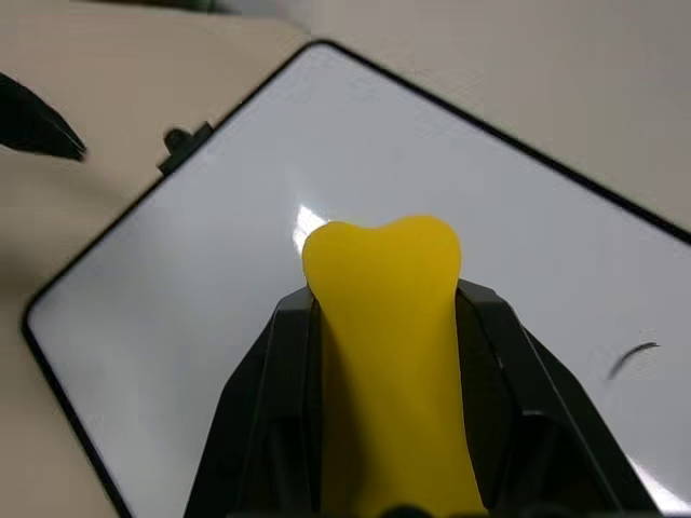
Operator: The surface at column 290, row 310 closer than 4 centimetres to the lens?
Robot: No
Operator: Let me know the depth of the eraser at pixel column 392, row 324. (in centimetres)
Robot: Approximately 8.7 centimetres
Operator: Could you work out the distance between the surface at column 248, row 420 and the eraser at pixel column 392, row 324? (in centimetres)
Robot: Approximately 3.6 centimetres
